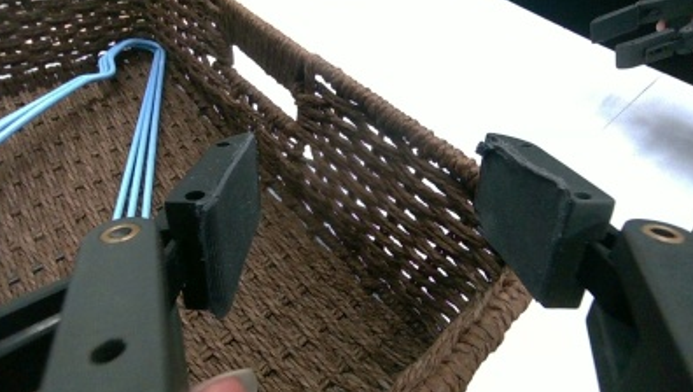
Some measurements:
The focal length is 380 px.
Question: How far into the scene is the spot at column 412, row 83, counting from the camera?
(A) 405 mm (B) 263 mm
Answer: A

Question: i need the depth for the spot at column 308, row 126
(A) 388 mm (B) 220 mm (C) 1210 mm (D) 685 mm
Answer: B

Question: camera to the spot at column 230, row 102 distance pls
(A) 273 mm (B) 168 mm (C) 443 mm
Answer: A

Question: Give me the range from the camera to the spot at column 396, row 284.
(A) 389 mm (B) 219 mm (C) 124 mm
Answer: B

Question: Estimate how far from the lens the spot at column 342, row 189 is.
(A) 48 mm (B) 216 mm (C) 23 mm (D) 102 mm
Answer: B

